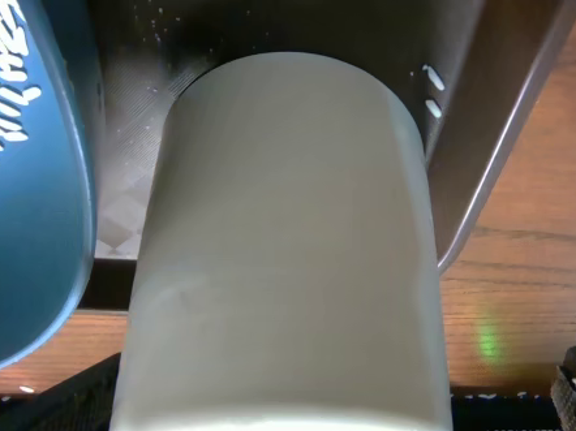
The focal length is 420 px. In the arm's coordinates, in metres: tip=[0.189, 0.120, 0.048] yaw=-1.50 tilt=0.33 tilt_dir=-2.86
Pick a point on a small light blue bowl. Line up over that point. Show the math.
Small light blue bowl: at (13, 223)
Going straight down, the gripper lands at: (329, 209)
Gap right in the picture: about -0.084 m
Gap up in the picture: about 0.017 m, after correcting for the viewing angle (in raw pixels, the point is below the landing spot)
Picture right, in the arm's axes = (cos(yaw), sin(yaw)) = (cos(-1.50), sin(-1.50)) = (0.071, -0.997)
Picture up, in the arm's axes = (-sin(yaw), cos(yaw)) = (0.997, 0.071)
Move = gap right * picture right + gap up * picture up = -0.084 * (0.071, -0.997) + 0.017 * (0.997, 0.071) = (0.011, 0.085) m
Target = tip + move = (0.189, 0.120) + (0.011, 0.085) = (0.200, 0.205) m
Length of the move = sqrt(0.011^2 + 0.085^2) = 0.086 m
Already lined up (within 0.02 m)? 0.086 >= 0.02, so no
